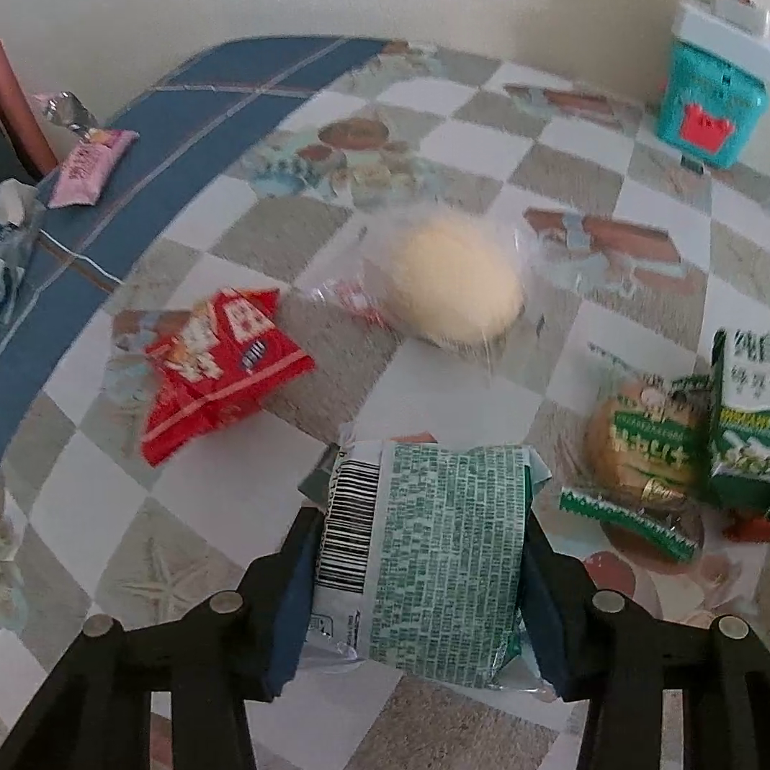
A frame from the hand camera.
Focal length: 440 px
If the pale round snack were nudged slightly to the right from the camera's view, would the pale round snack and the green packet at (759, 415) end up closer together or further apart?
closer together

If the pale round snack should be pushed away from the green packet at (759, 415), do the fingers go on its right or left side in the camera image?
right

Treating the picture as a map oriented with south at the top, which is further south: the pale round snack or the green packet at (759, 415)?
the pale round snack

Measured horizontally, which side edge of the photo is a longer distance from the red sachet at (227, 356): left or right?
right

